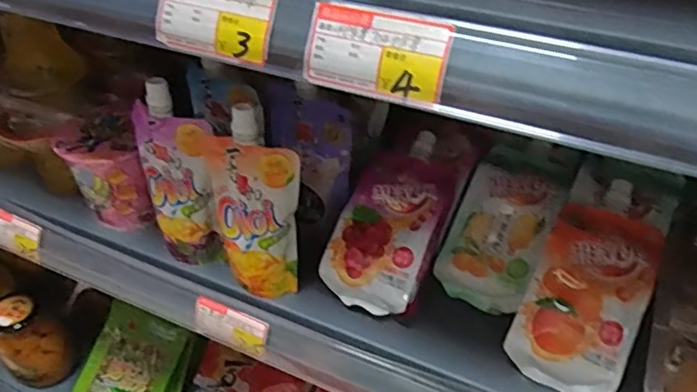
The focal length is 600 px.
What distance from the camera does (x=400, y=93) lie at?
0.951ft

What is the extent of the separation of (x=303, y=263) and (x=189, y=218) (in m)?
0.114

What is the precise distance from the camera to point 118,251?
1.963 feet

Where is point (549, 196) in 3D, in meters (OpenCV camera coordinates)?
(0.168, 0.000, 0.501)

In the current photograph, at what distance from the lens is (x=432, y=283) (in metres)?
0.516

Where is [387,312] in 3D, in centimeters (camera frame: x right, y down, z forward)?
(3.2, 9.6, 49.5)

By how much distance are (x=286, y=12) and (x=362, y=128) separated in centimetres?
24.2

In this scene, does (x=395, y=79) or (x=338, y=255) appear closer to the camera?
(x=395, y=79)

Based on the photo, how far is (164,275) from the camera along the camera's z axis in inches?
22.73

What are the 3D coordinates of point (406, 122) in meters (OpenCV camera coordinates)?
(0.054, -0.067, 0.550)

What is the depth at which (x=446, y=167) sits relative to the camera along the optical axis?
1.757ft

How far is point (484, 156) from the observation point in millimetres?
539

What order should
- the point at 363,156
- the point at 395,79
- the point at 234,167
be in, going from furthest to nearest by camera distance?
the point at 363,156 → the point at 234,167 → the point at 395,79

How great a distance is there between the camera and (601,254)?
45.0cm

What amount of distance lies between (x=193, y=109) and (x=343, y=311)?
23.3 cm

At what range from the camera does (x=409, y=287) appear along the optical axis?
47.4 cm

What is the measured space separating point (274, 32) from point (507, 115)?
0.421 feet

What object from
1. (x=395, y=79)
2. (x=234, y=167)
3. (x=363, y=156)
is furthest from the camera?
(x=363, y=156)

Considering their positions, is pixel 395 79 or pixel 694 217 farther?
pixel 694 217

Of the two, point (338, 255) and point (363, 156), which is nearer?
point (338, 255)

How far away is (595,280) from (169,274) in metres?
0.378

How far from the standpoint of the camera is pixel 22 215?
0.623 meters
